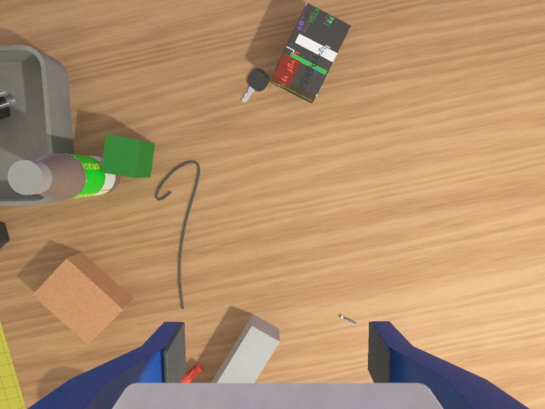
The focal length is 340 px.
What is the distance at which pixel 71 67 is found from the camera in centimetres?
41.5

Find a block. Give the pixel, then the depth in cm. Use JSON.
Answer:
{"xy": [128, 157], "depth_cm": 37.6}

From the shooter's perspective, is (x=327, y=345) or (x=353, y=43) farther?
(x=327, y=345)

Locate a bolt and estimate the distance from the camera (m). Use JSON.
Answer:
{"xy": [192, 373], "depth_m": 0.440}

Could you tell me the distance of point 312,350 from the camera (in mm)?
453

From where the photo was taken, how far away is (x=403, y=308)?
17.67 inches

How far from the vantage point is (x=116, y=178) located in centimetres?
41.7

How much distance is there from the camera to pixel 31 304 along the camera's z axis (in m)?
0.443

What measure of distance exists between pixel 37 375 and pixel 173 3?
507mm

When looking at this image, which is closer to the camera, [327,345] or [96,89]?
[96,89]

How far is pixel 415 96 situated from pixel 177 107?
0.966 ft

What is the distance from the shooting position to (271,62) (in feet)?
1.369

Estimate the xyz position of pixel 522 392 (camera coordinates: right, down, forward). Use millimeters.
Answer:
(338, 254, 462)

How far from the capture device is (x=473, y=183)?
434 millimetres

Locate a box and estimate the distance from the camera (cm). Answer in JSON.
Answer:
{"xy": [310, 53], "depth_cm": 37.7}

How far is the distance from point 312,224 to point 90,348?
0.334m

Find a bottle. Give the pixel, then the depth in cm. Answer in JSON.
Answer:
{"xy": [61, 176], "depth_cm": 31.7}

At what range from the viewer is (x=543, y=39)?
0.418 metres

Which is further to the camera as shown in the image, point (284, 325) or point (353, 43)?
point (284, 325)

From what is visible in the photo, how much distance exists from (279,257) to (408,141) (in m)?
0.219

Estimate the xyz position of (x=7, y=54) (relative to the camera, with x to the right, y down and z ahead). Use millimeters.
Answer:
(-299, -169, 384)

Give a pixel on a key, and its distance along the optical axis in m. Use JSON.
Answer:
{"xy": [255, 83], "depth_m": 0.417}
